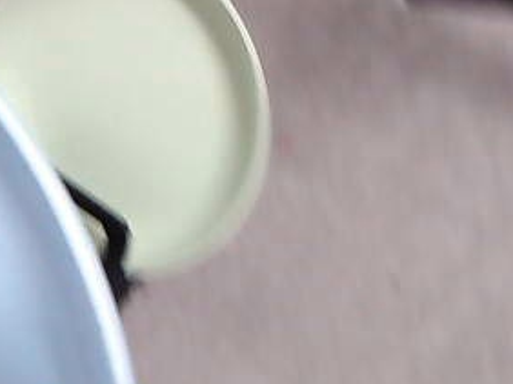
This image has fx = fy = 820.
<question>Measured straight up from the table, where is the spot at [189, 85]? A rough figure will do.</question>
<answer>12cm</answer>
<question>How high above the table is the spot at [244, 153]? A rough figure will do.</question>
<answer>11cm</answer>
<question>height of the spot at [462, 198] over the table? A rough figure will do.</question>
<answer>0cm</answer>
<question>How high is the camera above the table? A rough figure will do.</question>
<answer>47cm</answer>
